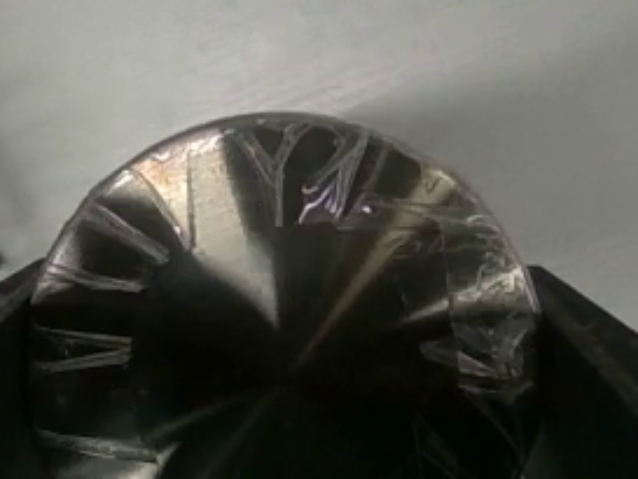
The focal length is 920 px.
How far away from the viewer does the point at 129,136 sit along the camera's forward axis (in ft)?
1.205

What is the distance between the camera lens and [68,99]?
36.8cm

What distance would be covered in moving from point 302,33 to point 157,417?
26.0cm

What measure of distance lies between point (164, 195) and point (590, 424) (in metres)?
0.058

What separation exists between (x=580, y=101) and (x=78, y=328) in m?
0.272

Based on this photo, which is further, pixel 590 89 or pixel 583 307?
pixel 590 89

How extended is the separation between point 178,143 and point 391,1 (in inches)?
9.81

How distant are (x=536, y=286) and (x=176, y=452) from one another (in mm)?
53

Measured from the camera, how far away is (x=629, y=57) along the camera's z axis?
0.343m

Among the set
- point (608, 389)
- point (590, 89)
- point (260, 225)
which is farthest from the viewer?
point (590, 89)

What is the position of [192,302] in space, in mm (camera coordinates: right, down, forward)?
(-16, 8, 115)

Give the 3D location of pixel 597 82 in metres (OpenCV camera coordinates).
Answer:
(0.107, -0.060, 0.345)

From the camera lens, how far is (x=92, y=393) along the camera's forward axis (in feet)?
0.385

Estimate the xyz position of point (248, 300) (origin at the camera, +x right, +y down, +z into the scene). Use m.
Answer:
(-0.009, 0.007, 0.114)

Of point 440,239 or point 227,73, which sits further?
point 227,73

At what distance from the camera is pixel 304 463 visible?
4.55 inches

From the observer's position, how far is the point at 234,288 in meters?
0.114

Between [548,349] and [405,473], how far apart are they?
0.079 feet

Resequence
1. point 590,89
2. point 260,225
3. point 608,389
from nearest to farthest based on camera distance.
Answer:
point 608,389 → point 260,225 → point 590,89

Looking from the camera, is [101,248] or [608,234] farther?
[608,234]

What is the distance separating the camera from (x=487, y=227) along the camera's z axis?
0.389 ft

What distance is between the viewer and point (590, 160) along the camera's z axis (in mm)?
349

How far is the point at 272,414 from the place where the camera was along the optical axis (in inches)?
4.53
